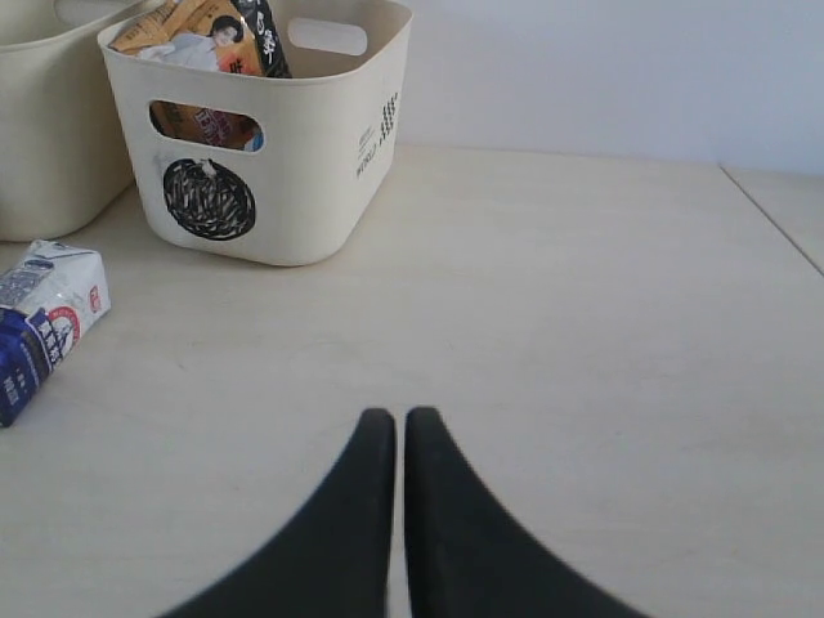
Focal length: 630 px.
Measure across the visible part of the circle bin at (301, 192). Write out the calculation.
Real size ≈ 21.5 cm
Opposite edges: (125, 133), (395, 133)
Size in pixels = 395 - 125 = 270 px
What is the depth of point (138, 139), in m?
0.420
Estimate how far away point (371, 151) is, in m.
0.489
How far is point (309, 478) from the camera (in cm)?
31.8
